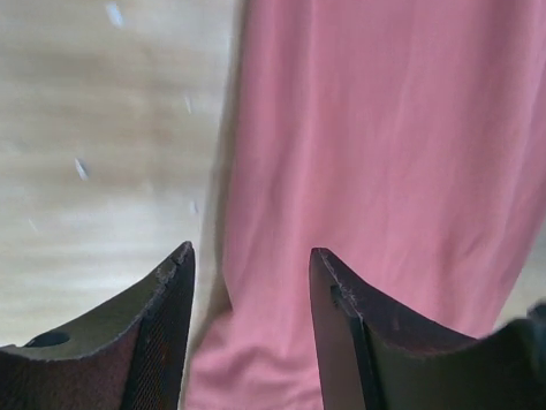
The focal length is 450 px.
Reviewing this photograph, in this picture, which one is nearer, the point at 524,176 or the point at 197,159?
the point at 197,159

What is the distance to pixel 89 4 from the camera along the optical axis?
0.470 ft

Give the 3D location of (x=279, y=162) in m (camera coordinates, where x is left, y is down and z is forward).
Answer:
(-0.003, -0.018, 0.192)

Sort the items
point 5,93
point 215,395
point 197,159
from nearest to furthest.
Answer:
1. point 5,93
2. point 197,159
3. point 215,395

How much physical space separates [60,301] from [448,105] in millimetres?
192

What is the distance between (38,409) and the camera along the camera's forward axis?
0.047 m

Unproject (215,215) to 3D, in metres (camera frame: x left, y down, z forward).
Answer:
(0.024, 0.005, 0.192)

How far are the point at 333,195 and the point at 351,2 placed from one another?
0.082 metres

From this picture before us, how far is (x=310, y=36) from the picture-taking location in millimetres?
175

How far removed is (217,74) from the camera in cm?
16.8

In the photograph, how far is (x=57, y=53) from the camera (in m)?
0.146

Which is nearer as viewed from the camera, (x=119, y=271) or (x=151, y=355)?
(x=151, y=355)

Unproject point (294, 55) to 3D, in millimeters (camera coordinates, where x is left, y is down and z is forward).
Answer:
(-8, -58, 175)

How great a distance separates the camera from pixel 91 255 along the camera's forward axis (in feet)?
0.586

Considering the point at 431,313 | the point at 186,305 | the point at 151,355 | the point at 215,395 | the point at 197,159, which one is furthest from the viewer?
the point at 431,313

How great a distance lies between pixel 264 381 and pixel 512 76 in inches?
7.84

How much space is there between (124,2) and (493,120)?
179 mm

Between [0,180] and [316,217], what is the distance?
0.423ft

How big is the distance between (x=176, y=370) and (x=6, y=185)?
97 millimetres

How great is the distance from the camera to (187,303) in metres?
0.125

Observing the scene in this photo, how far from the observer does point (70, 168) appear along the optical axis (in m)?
0.162

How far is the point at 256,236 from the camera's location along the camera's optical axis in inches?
8.01

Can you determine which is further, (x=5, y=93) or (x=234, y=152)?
(x=234, y=152)
